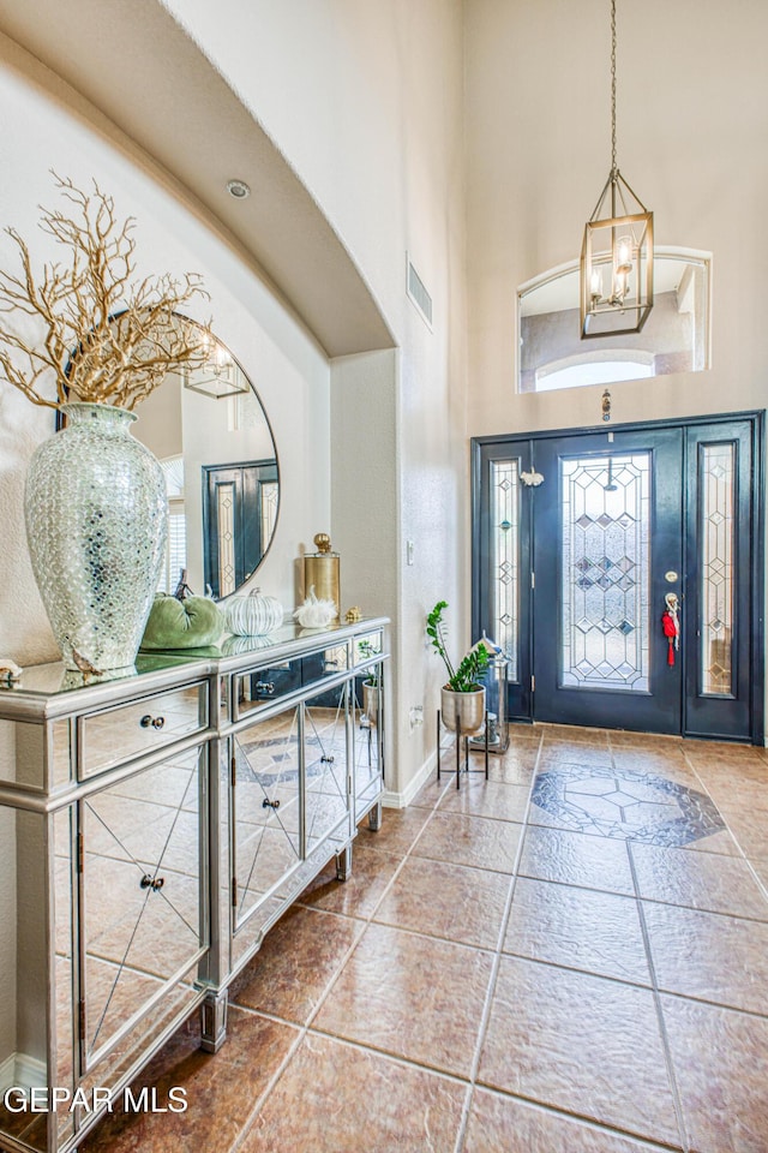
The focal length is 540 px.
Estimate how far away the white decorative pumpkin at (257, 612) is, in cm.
184.3
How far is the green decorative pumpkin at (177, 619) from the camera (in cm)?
154.0
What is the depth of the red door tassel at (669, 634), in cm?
377.5
